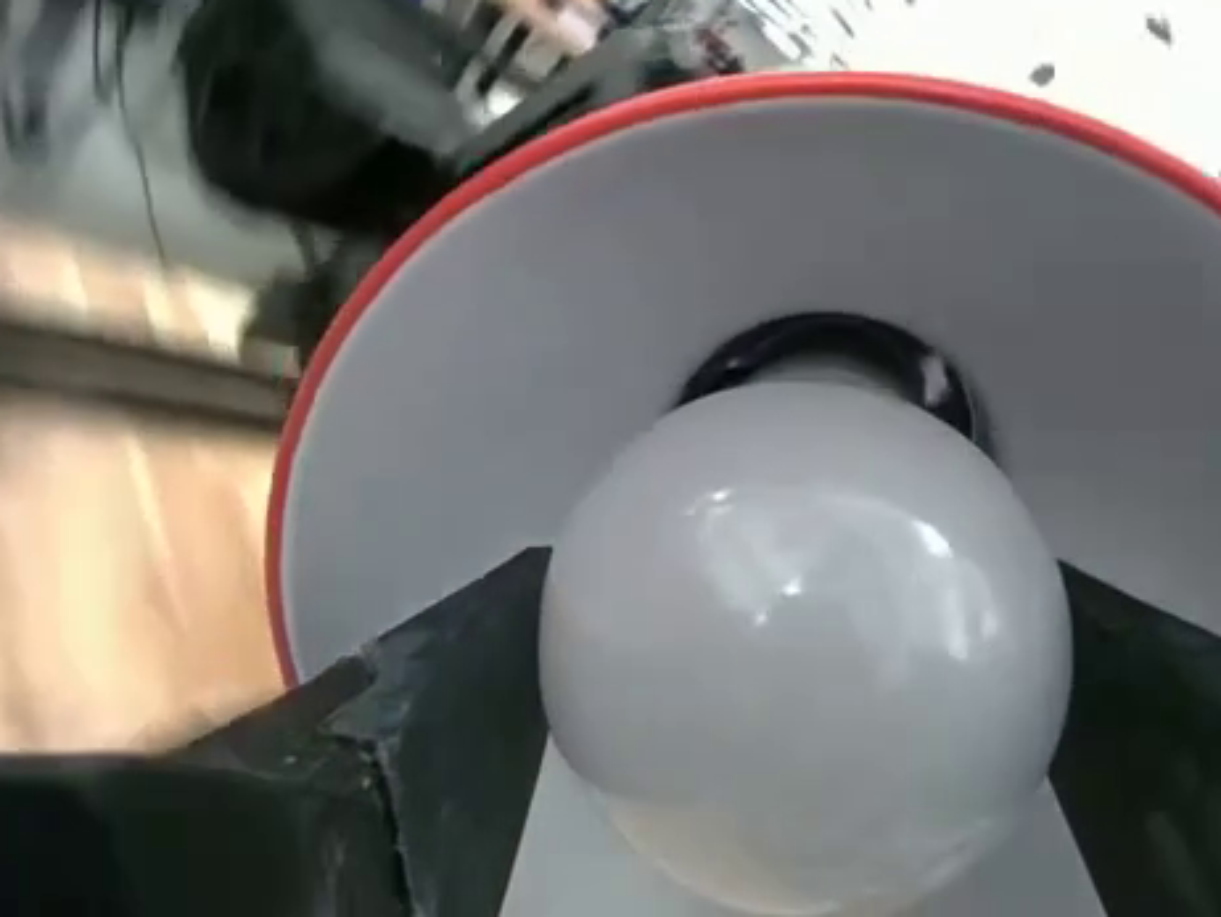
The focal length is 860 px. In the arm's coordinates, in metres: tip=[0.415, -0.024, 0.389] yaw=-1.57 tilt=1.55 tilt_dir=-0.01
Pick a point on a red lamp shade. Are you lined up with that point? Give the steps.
Red lamp shade: at (484, 310)
Where the gripper would land, going straight down: (787, 591)
Gap right in the image ≈ -0.051 m
Gap up in the image ≈ 0.014 m
Image right, in the arm's axes = (cos(yaw), sin(yaw)) = (cos(-1.57), sin(-1.57)) = (0.001, -1.000)
Image up, in the arm's axes = (-sin(yaw), cos(yaw)) = (1.000, 0.001)
Move = gap right · image right + gap up · image up = -0.051 · (0.001, -1.000) + 0.014 · (1.000, 0.001) = (0.014, 0.051) m
Target = tip + move = (0.415, -0.024) + (0.014, 0.051) = (0.429, 0.027) m
Distance to move = √(0.014² + 0.051²) = 0.053 m
Lined up (within 0.02 m)? 0.053 ≥ 0.02, so no
